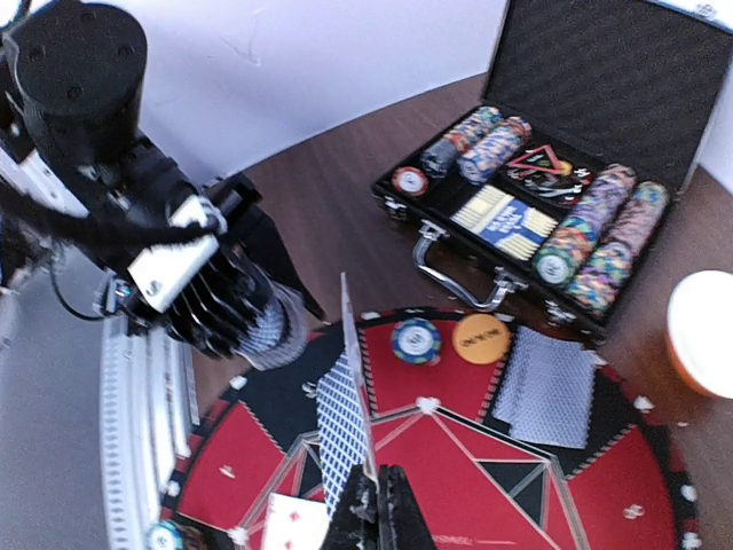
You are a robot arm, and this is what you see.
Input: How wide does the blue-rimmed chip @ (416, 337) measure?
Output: 4.2 cm
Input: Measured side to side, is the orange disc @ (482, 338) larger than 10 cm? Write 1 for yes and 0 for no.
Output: 0
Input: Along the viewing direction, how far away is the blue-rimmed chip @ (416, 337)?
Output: 32.6 cm
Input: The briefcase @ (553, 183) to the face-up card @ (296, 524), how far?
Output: 42.1 cm
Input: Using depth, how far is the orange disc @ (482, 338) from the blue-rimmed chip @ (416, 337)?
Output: 6.1 cm
